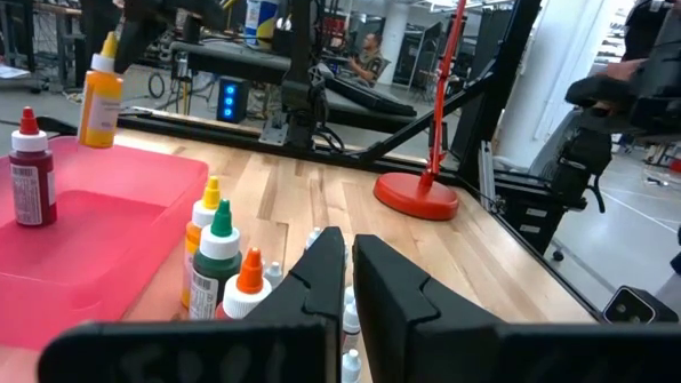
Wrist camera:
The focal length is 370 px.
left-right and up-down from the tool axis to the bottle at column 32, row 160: left 30.0 centimeters, then down 5.2 centimeters
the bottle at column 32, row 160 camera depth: 37.0 centimeters
